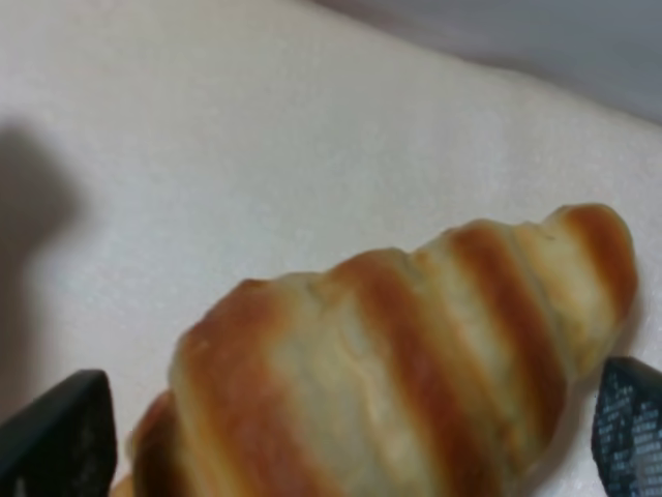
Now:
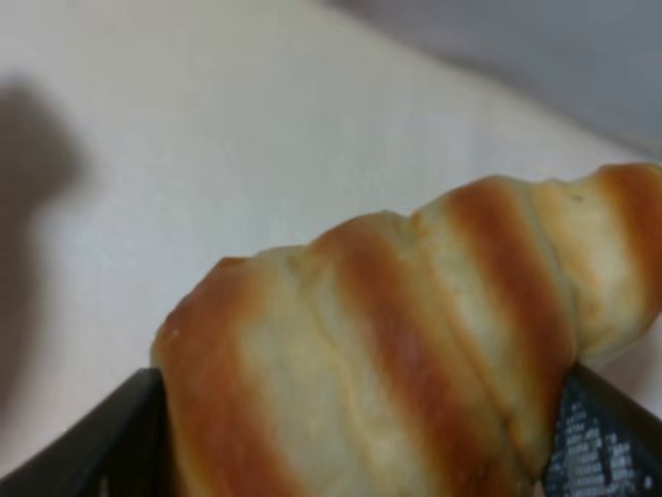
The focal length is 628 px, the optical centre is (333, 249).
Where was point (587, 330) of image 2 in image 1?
moved
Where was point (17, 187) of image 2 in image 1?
[13, 232]
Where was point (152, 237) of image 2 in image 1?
[155, 274]
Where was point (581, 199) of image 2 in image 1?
moved
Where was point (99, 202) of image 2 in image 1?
[98, 240]
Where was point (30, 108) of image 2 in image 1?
[24, 147]
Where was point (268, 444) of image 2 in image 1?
moved
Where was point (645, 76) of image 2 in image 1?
out of view
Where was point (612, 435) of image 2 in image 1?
on the gripper
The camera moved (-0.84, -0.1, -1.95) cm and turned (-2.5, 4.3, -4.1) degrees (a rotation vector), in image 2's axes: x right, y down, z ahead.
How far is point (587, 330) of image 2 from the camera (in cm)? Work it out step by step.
In image 1: it moved, so can't triangulate
Depth ≈ 10.5 cm
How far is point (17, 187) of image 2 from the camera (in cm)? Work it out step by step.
In image 1: (13, 232)
Lens distortion: small
Corrected for the turn = (13, 232) rotated by (2.5, -4.3, 4.1) degrees = (-47, 178)
Parallax in x = -47 - 17 = -64 px
Pixels from centre = -47 - 333 = -380 px
Depth = (focal length * move right - pixels from centre * move ahead) / parallax = (628 * (-0.84) - (-380) * (-1.95)) / (-64) = (-527.52 - 741) / (-64) = -1268.52 / (-64) = 19.8 cm
